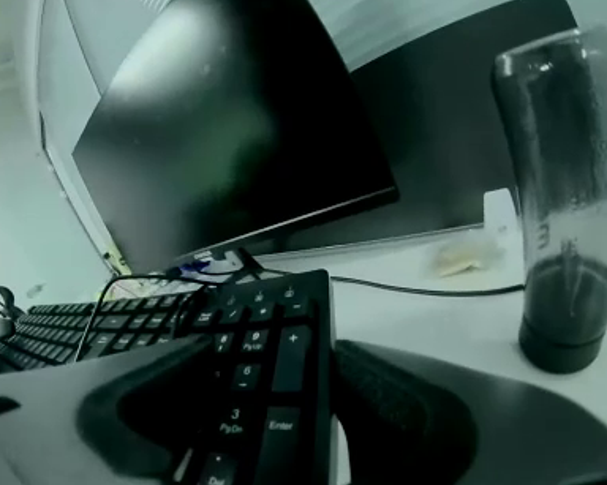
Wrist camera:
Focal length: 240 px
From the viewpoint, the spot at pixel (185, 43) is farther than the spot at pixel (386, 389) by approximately 14.5 cm.
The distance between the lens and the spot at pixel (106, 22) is 39.9 cm.
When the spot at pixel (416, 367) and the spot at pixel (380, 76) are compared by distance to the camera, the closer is the spot at pixel (416, 367).
